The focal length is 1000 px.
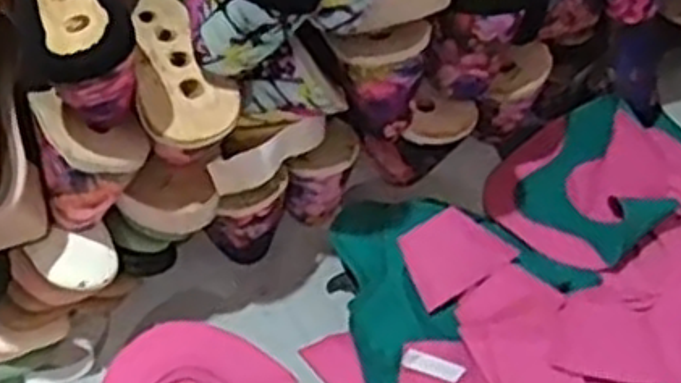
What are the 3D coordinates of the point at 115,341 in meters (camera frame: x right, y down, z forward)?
(-0.153, 0.102, 0.678)

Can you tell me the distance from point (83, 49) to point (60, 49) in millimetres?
13

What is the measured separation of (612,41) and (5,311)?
486 mm

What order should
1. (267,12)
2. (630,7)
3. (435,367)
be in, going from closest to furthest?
(267,12)
(435,367)
(630,7)

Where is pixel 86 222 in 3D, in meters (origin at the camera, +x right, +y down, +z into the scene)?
(-0.157, 0.019, 0.610)

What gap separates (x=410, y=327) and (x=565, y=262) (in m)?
0.14

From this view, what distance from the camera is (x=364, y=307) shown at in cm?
67.8

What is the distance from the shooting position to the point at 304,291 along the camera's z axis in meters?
0.70

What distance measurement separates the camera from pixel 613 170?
2.495 feet

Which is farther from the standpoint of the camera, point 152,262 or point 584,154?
point 584,154

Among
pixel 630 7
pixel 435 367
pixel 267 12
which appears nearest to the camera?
pixel 267 12

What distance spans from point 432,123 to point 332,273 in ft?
0.42

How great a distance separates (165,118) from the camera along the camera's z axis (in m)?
0.57

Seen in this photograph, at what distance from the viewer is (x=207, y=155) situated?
639 millimetres

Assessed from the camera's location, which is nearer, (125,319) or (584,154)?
(125,319)

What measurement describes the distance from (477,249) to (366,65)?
0.17 m

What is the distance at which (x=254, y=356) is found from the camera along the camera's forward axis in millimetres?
653

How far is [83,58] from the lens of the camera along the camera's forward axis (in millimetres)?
514

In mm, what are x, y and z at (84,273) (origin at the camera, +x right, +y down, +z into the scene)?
(-155, 50, 601)

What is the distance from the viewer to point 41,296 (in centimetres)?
64.9

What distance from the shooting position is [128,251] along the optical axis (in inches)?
25.59

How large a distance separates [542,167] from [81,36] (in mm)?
394
